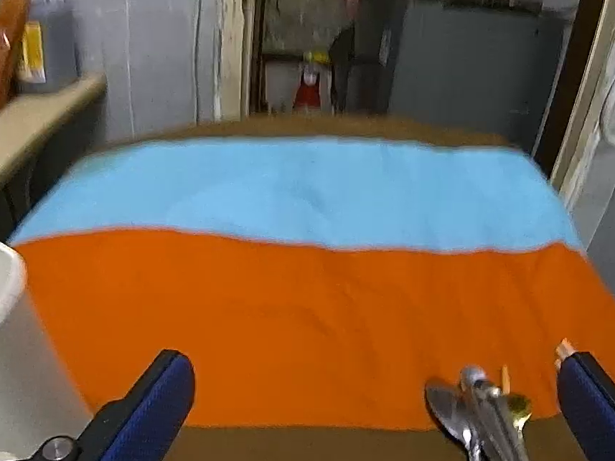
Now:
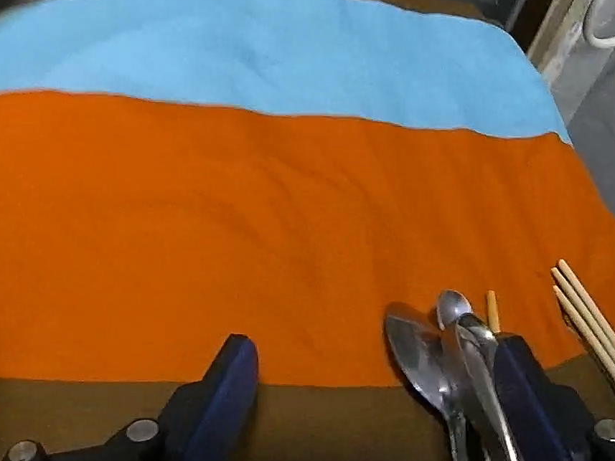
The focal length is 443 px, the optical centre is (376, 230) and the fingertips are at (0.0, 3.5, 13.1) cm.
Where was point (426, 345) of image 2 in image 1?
[456, 402]
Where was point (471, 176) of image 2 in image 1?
[490, 285]
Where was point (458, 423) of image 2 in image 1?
[475, 451]
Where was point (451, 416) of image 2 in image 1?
[470, 447]
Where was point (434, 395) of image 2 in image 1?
[459, 434]
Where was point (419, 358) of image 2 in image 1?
[451, 412]
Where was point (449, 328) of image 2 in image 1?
[468, 390]
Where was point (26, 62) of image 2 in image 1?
[142, 202]
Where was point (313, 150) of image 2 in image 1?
[370, 274]
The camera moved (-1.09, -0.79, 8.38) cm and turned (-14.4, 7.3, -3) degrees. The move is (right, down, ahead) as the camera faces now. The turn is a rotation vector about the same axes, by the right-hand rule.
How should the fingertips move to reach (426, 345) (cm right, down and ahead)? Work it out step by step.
In image 1: (456, 402)
Lens distortion: too large to triangulate
Depth ≈ 16.3 cm
Right of the camera = (x − centre x) × depth ÷ focal length = (426 − 376) × 16.3 ÷ 443 = 1.8 cm
Down from the camera = (y − centre y) × depth ÷ focal length = (345 − 230) × 16.3 ÷ 443 = 4.2 cm
Offset = (right, down, depth) − fingertips = (1.8, 4.2, 16.3) − (0.0, 3.5, 13.1) = (1.8, 0.7, 3.2) cm
Between the fingers? no
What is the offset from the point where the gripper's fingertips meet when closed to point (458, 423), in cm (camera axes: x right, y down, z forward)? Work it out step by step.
In image 1: (475, 451)
Lens distortion: too large to triangulate
Depth ≈ 14.4 cm
Right of the camera ≈ 2.9 cm
Down from the camera ≈ 6.8 cm
Offset = (right, down, depth) − fingertips = (2.9, 6.8, 14.4) − (0.0, 3.5, 13.1) = (2.9, 3.3, 1.3) cm
Between the fingers? no
